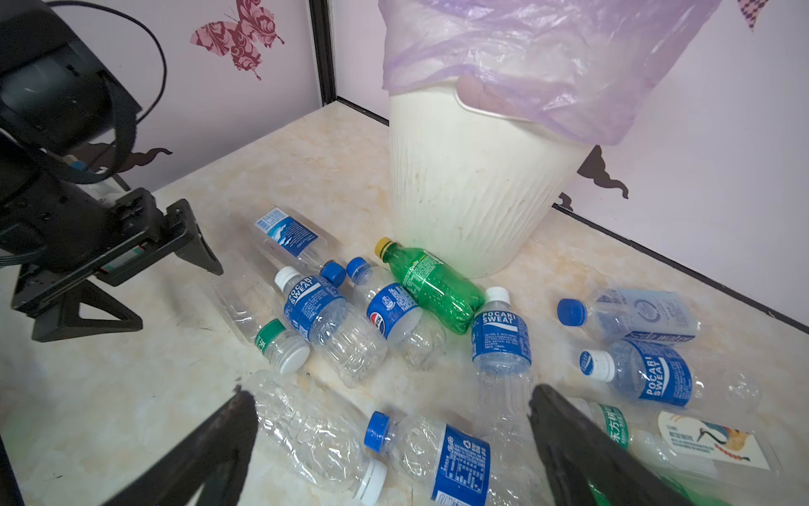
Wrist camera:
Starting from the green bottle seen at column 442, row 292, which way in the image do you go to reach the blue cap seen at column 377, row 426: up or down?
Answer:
Down.
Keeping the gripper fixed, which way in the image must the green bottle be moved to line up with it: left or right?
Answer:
Left.
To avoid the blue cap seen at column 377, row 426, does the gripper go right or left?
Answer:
Right.
